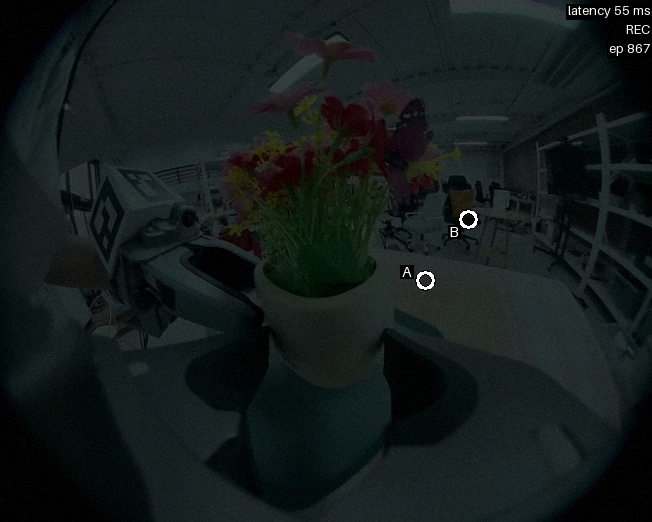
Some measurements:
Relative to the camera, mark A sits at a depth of 26 centimetres.
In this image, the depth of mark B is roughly 169 centimetres.
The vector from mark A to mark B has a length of 235 centimetres.
